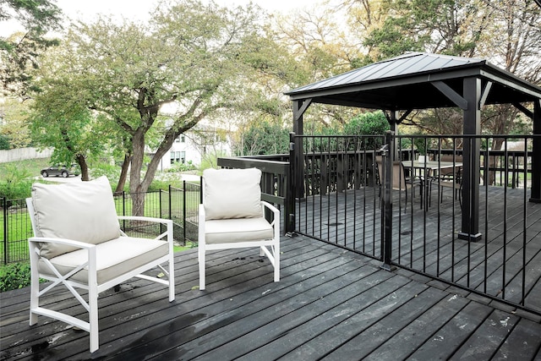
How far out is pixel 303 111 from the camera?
6.20m

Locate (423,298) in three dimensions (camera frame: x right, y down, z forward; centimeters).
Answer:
(115, 89, 259)

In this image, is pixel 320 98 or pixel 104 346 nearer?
pixel 104 346

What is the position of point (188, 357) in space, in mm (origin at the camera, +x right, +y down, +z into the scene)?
(-449, 972, 1891)

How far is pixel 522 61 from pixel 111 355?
49.6 ft

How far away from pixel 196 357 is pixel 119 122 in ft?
40.5

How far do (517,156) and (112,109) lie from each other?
12.3m

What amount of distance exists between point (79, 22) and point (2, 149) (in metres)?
9.46

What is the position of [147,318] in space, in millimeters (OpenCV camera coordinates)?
(-827, 927, 2311)

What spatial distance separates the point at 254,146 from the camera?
30.3 feet

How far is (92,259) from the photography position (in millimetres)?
2002

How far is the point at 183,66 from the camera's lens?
10781mm

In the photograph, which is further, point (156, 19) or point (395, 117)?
point (156, 19)

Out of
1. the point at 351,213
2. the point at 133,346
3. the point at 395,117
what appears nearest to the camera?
the point at 133,346

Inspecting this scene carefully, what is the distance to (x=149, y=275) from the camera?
10.2 feet

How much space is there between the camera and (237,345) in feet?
6.56

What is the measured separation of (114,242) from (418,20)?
13998mm

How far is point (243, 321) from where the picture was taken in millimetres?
2271

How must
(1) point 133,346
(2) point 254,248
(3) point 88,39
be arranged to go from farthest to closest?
1. (3) point 88,39
2. (2) point 254,248
3. (1) point 133,346

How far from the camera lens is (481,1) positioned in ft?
34.4

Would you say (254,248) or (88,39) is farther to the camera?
(88,39)

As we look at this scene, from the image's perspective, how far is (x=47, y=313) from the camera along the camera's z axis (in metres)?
2.15

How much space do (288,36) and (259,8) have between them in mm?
4356
